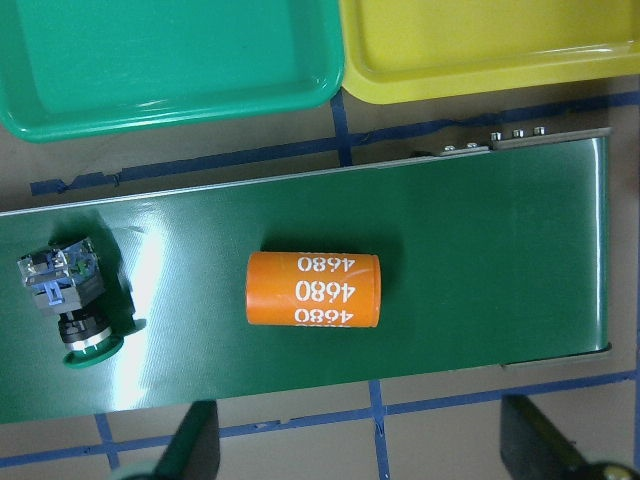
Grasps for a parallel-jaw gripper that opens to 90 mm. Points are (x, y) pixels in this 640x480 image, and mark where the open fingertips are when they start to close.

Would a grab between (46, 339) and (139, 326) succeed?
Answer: Yes

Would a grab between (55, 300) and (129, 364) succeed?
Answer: No

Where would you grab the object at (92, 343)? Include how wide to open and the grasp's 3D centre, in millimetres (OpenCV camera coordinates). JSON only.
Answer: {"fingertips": [[32, 314], [122, 273]], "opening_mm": 70, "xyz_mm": [-163, 36, 309]}

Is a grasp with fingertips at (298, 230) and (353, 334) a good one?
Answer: Yes

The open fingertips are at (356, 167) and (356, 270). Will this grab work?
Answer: No

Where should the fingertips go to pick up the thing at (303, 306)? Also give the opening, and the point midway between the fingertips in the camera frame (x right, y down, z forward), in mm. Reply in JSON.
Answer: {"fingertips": [[313, 330], [314, 233]], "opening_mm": 67, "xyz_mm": [-5, 28, 305]}

